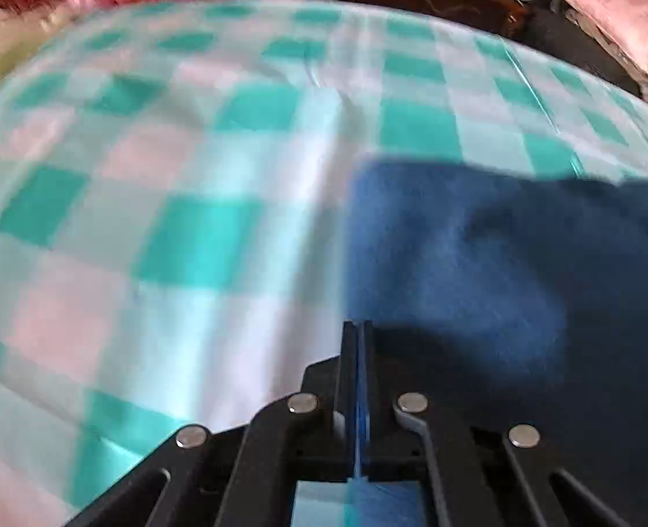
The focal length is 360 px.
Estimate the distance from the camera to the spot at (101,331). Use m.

0.146 m

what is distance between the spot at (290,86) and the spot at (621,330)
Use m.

0.287 m

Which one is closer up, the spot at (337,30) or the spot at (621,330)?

the spot at (621,330)

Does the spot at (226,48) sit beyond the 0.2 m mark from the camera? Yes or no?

yes

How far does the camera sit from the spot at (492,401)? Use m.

0.127 m

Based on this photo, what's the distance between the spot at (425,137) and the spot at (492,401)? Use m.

0.189 m

